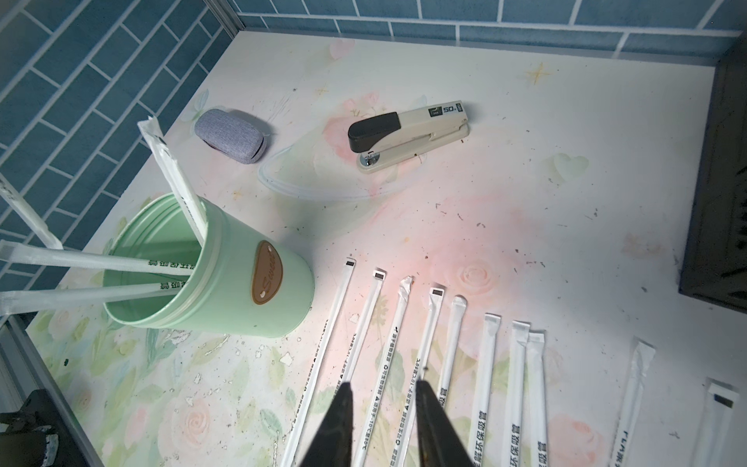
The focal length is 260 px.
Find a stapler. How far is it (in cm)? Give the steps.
Location: (387, 138)
Edges: (353, 150), (466, 113)
Span in pixels = sqrt((466 - 353)^2 + (150 - 113)^2) = 119 px
Physical span: about 14.5 cm
Distance from the camera = focal length * physical span / span in pixels = 260 * 14.5 / 119 = 31.7 cm
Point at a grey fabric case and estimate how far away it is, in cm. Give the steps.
Location: (229, 133)
Edges: (221, 151), (240, 118)
Span in pixels = sqrt((240 - 221)^2 + (151 - 118)^2) = 38 px
Physical span: about 6.2 cm
Distance from the camera = focal length * physical span / span in pixels = 260 * 6.2 / 38 = 42.4 cm
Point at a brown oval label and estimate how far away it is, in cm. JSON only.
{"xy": [268, 266], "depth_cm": 25.5}
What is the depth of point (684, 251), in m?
0.240
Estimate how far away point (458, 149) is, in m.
0.344
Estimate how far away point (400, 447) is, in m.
0.251
